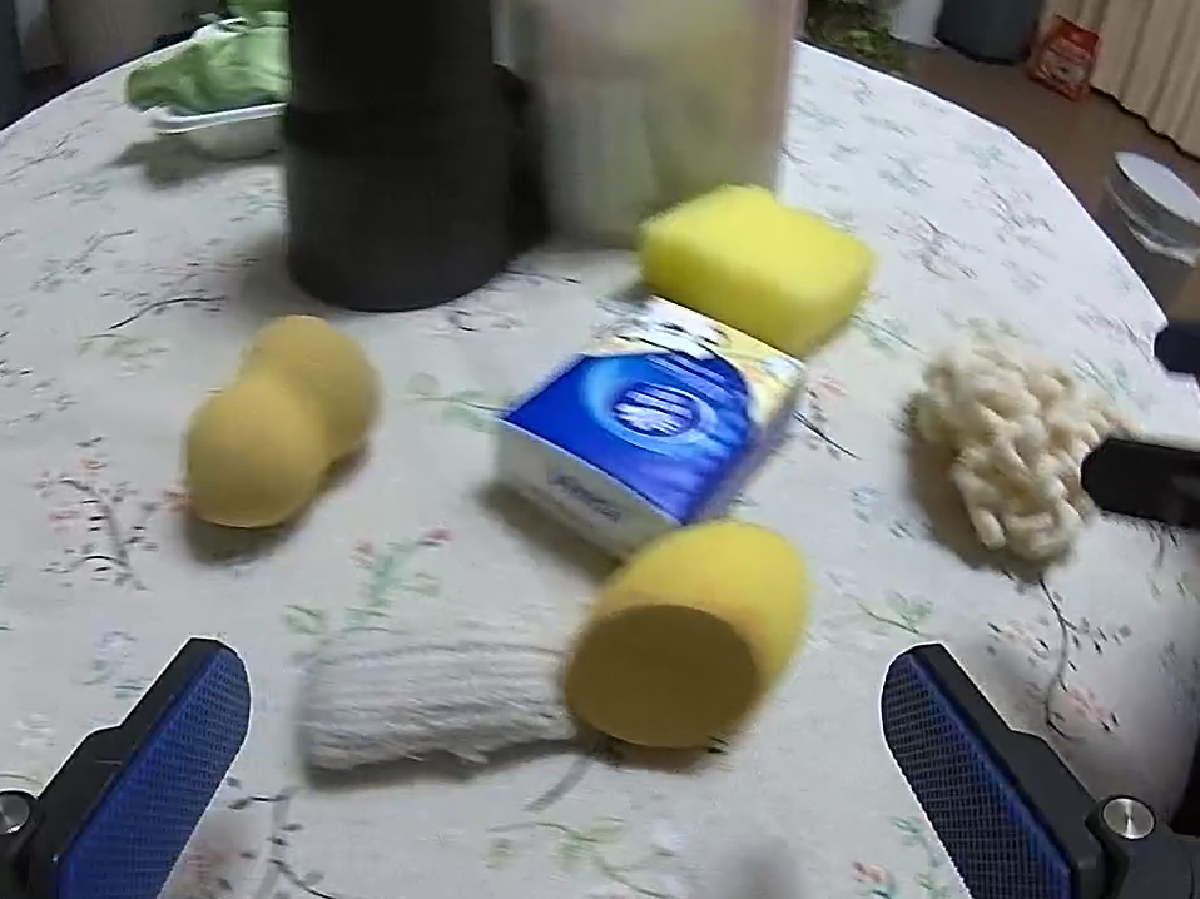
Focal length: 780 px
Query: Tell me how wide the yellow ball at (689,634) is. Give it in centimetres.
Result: My estimate is 3.7 centimetres.
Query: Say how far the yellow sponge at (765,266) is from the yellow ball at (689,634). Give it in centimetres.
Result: I'd say 14.3 centimetres.
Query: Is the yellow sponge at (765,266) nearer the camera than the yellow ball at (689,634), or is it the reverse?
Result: That's the yellow ball.
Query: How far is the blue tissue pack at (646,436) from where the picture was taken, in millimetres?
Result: Maybe 178 millimetres.
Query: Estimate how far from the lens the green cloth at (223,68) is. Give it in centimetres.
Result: Close to 30.0 centimetres.
